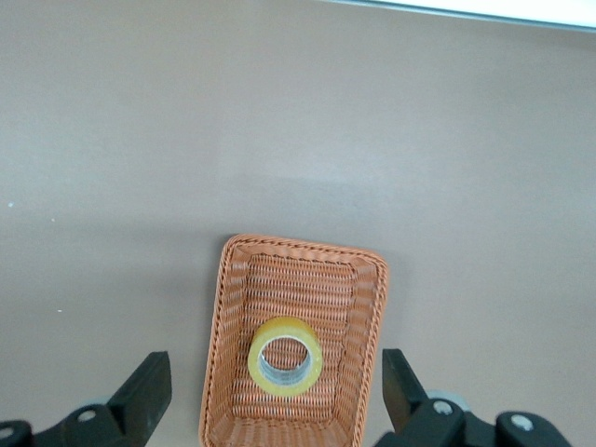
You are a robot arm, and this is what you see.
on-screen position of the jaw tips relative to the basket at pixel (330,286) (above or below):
below
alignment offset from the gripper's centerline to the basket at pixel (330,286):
2.5 inches to the right, then 3.4 inches down
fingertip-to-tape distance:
17.4 inches
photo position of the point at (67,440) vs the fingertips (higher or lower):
lower
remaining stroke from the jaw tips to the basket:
16.2 inches
